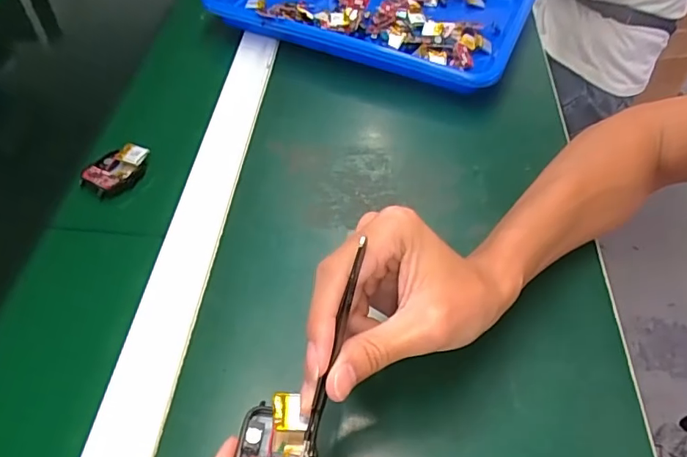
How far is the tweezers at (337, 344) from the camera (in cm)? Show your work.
Opposite edges: (365, 236), (307, 446)
Real size across the line of sight ~ 10.5 cm
Apparent size = sqrt((365 - 307)**2 + (446 - 236)**2) = 218 px
Focal length ~ 510 px
Depth = focal length * real size / apparent size = 510 * 10.5 / 218 = 24.6 cm
